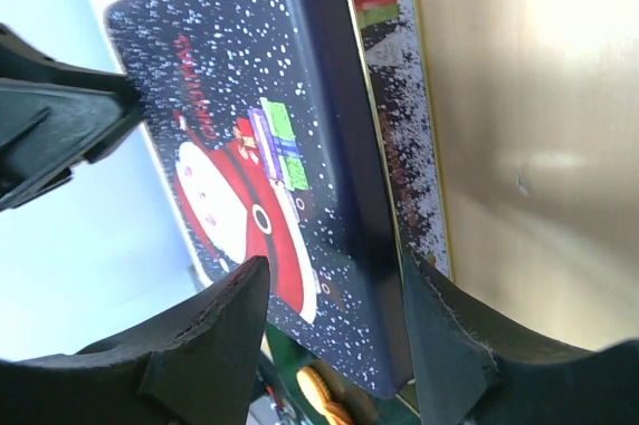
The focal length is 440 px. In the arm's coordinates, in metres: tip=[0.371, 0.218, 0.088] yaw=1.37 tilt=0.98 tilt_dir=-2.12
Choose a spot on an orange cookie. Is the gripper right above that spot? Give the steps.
Orange cookie: at (312, 386)
Where the gripper would land: (355, 253)
Offset right in the picture ≈ -0.124 m
Offset up in the picture ≈ -0.261 m
Picture right, in the arm's axes = (cos(yaw), sin(yaw)) = (cos(1.37), sin(1.37)) = (0.199, 0.980)
Picture up, in the arm's axes = (-sin(yaw), cos(yaw)) = (-0.980, 0.199)
Move = offset right * picture right + offset up * picture up = -0.124 * (0.199, 0.980) + (-0.261) * (-0.980, 0.199) = (0.231, -0.173) m
New position = tip + move = (0.371, 0.218) + (0.231, -0.173) = (0.602, 0.045) m
Distance to move = sqrt(0.231^2 + (-0.173)^2) = 0.289 m
Lined up (within 0.02 m)? 0.289 >= 0.02, so no
